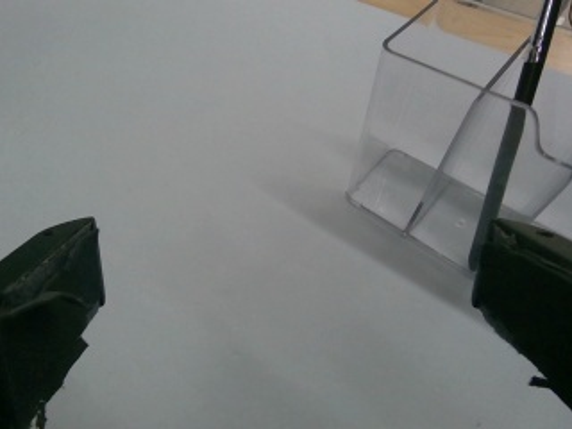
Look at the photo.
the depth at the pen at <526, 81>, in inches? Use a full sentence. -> The pen at <526, 81> lies at roughly 7.0 in from the camera.
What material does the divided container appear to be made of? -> It appears to be made of transparent plastic.
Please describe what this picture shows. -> The picture shows a clear, divided container holding a slender black and silver object on a pale grey surface, with dark gripper fingers at the left and right edges and a wood-coloured surface at the upper right.
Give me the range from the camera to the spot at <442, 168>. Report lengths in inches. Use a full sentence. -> The distance from the camera to the spot at <442, 168> is 7.2 in.
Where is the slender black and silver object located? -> It is standing inside the clear, divided container.
